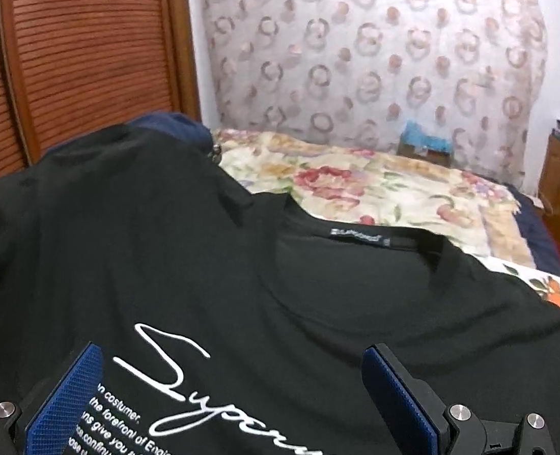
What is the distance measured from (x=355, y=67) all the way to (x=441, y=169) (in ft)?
3.066

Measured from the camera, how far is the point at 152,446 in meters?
0.132

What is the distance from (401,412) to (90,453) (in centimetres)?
16.6

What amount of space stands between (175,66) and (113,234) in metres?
1.185

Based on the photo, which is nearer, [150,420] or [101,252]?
[150,420]

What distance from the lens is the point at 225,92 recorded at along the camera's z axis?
83.23 inches

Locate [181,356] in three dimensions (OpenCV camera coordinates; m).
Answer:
(-0.062, 0.083, 0.184)

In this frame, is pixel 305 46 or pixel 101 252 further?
pixel 305 46

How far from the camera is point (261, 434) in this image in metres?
0.144

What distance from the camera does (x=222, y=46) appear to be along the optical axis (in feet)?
6.292

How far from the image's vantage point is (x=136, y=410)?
0.485ft

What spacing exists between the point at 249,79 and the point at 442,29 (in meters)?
1.348

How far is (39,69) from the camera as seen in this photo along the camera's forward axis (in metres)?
0.594

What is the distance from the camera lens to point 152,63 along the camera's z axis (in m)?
1.028

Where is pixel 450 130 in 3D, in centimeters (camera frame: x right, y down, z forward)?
(108.8, -62.1, 170.1)

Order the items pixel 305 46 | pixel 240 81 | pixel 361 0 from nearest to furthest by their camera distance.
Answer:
1. pixel 361 0
2. pixel 305 46
3. pixel 240 81

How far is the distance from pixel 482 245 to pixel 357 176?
1.711ft

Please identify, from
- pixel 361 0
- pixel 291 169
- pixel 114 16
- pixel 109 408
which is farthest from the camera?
pixel 361 0

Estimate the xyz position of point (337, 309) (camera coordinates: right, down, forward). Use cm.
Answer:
(4.5, 6.1, 22.9)

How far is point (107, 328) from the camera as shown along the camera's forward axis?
0.183 meters

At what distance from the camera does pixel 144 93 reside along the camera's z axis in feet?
3.380

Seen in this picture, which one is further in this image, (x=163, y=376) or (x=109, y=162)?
(x=109, y=162)

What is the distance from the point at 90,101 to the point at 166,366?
94.8 centimetres
